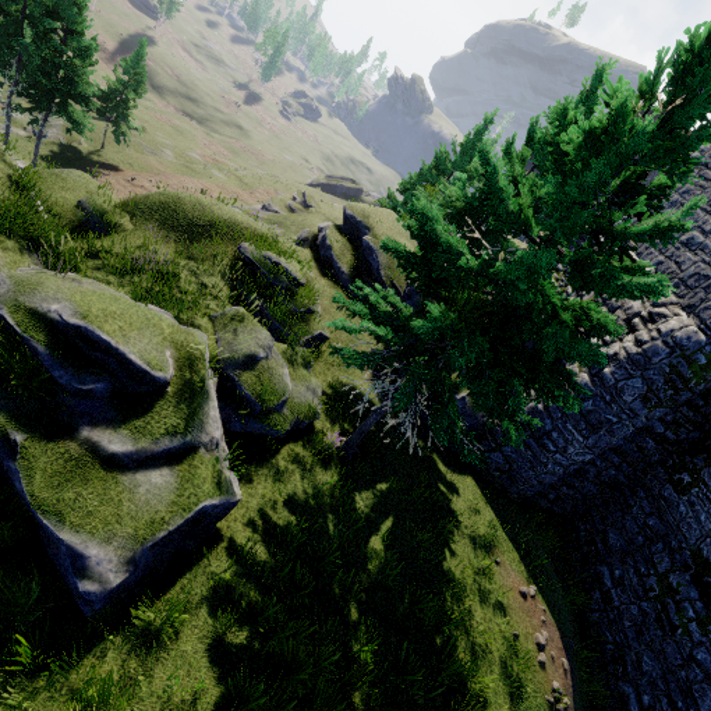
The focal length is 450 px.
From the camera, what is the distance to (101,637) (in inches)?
278

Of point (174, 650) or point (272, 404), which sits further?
point (272, 404)

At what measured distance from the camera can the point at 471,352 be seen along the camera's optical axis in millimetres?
7968

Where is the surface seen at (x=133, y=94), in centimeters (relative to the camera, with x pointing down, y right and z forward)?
(-2305, -1968, 4127)

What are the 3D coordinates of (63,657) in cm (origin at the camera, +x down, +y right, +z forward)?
(445, -429, 643)

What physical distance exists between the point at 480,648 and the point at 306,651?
14.9 ft

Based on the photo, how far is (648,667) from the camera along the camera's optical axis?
12325 mm

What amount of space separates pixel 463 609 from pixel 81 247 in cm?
1408

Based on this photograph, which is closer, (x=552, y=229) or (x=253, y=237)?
(x=552, y=229)

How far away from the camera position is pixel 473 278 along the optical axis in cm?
967

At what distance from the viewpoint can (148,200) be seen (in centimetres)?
1664

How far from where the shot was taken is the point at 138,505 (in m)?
7.66

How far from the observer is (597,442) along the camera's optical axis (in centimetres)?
1442

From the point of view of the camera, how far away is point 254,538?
31.6 ft

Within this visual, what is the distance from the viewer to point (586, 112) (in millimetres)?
14567

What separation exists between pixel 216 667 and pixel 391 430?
9.11m

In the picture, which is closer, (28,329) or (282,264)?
(28,329)

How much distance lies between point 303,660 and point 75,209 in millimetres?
15495

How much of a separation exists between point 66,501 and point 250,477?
440cm

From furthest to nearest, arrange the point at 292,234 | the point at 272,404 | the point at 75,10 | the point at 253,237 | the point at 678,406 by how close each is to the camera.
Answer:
the point at 292,234
the point at 75,10
the point at 253,237
the point at 678,406
the point at 272,404

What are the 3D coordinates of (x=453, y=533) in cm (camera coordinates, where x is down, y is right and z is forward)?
(511, 282, 1246)

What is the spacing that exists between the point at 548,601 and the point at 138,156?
5160cm

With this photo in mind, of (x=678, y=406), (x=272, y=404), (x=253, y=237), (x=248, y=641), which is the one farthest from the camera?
(x=253, y=237)
